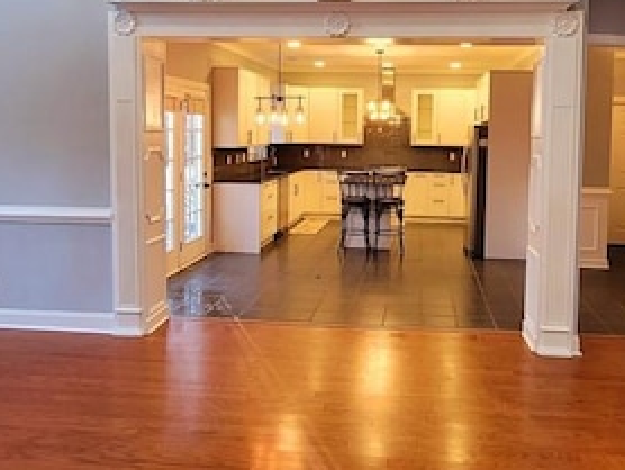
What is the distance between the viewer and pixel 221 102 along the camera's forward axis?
753 cm

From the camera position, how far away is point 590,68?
6.33 m

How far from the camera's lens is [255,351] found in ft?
14.2

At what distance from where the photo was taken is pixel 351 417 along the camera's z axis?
3.33m

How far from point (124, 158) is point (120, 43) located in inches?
33.0

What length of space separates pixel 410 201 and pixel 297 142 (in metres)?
2.21

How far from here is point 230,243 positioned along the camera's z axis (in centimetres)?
766

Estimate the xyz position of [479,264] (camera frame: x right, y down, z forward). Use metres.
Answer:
(2.02, 0.30, 6.96)

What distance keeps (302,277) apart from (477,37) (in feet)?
10.7

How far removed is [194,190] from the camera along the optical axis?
282 inches

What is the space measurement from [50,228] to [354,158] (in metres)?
6.17

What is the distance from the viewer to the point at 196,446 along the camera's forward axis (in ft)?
10.2

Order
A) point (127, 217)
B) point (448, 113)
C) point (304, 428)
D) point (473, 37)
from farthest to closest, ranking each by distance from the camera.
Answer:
point (448, 113) → point (127, 217) → point (473, 37) → point (304, 428)

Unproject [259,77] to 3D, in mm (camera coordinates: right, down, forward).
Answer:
(-716, -2316, 8437)

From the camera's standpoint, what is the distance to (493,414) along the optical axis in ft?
10.9

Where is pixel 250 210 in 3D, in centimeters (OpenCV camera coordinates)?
(-72, -37, 756)

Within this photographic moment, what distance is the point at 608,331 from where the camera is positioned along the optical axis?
15.2 ft

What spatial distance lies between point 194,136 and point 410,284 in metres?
3.06

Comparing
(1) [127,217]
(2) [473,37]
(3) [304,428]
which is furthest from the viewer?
(1) [127,217]

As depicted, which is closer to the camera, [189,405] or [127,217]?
[189,405]

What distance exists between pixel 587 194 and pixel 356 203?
289 centimetres
